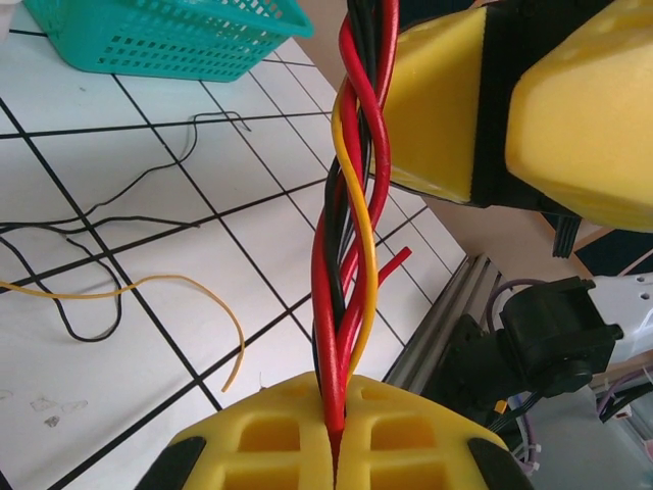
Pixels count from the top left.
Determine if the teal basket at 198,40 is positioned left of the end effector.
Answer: Yes
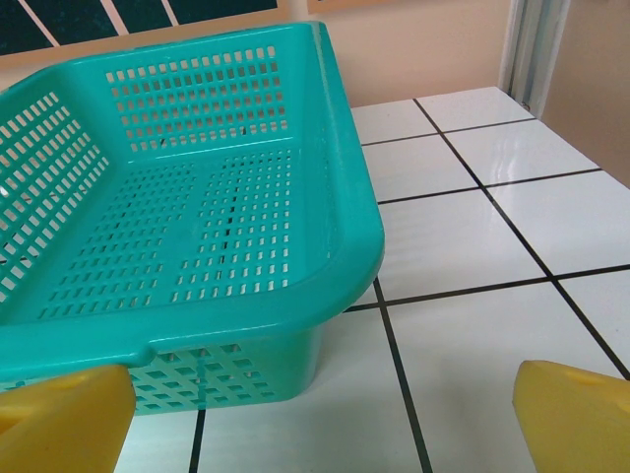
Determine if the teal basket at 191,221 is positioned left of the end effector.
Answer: Yes
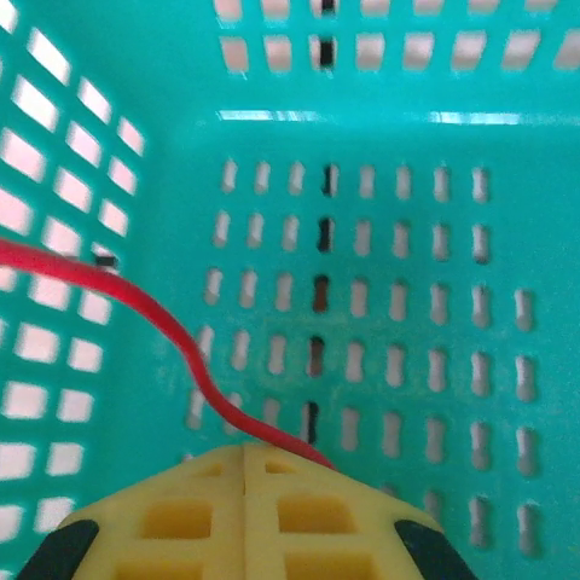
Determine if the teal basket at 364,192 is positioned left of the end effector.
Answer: No
